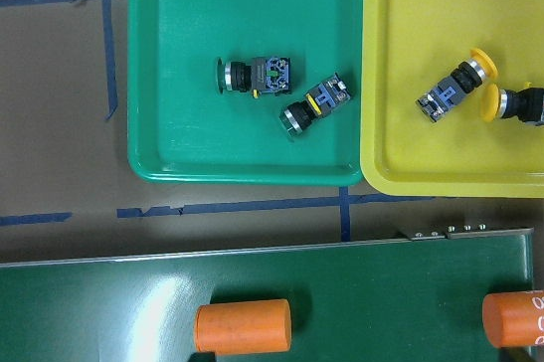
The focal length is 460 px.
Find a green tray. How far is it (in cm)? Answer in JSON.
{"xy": [200, 9], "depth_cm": 49.1}
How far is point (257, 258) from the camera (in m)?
0.435
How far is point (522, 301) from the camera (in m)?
0.409
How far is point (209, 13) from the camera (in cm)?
49.1
